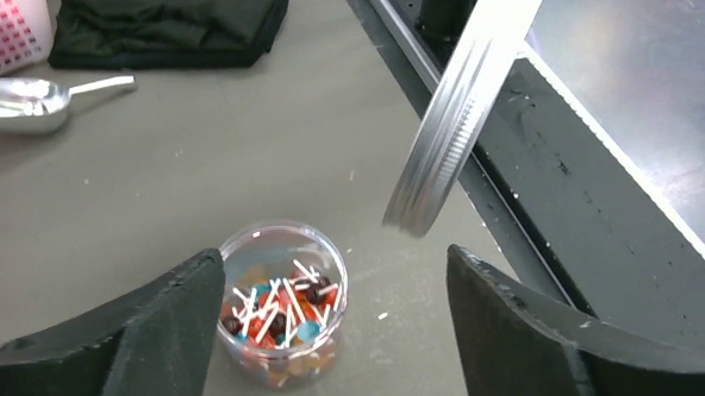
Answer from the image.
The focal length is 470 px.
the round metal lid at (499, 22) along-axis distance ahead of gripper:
2.6cm.
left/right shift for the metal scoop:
29.1cm left.
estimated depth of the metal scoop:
42.4cm.
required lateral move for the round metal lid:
Right.
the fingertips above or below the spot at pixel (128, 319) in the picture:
Above.
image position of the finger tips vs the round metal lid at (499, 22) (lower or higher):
Lower.
